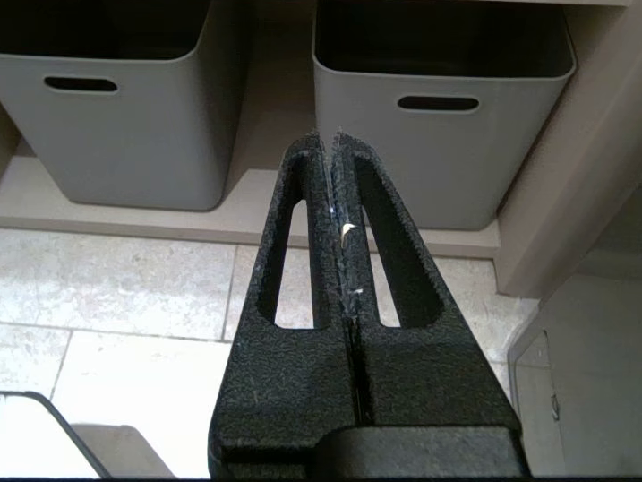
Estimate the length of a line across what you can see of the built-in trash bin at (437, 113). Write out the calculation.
Physical size ≈ 22.9 cm
Edge pixels: (316, 109), (544, 118)
Size in the image = √((544 - 316)² + (118 - 109)²) = 228 px
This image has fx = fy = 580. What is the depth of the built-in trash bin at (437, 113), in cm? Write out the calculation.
Distance from the camera = focal length · physical size / size in the image = 580 · 22.9 / 228 = 58.3 cm
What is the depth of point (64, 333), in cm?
75.4
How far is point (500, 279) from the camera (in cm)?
76.9
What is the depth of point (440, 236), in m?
0.776
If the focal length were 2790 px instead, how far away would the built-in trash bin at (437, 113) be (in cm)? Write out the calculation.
Distance from the camera = focal length · physical size / size in the image = 2790 · 22.9 / 228 = 280.2 cm
